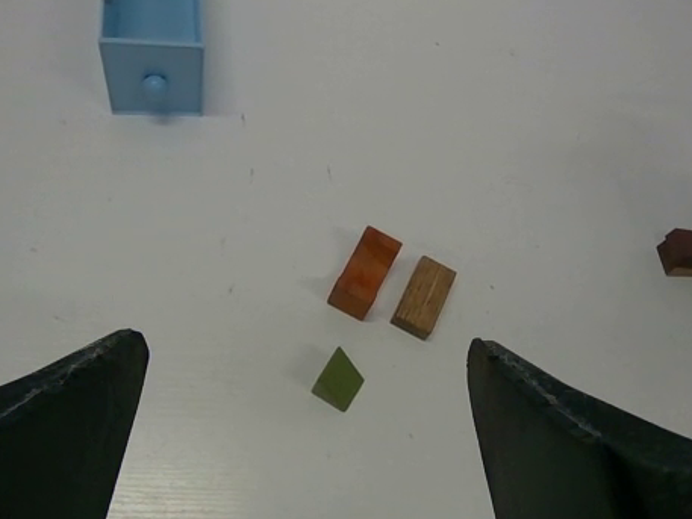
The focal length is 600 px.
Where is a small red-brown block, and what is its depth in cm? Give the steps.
Position in the image: (359, 283)
Edge pixels: (344, 312), (383, 233)
Apparent size = sqrt((383 - 344)^2 + (312 - 233)^2) = 88 px
True size: about 6.5 cm
Depth = focal length * true size / apparent size = 600 * 6.5 / 88 = 44.3 cm
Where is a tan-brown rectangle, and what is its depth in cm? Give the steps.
Position in the image: (426, 292)
Edge pixels: (406, 289), (442, 306)
Apparent size = sqrt((442 - 406)^2 + (306 - 289)^2) = 40 px
True size: about 2.9 cm
Depth = focal length * true size / apparent size = 600 * 2.9 / 40 = 43.5 cm
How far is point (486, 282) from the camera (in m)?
0.477
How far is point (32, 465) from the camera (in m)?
0.096
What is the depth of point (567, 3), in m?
0.663
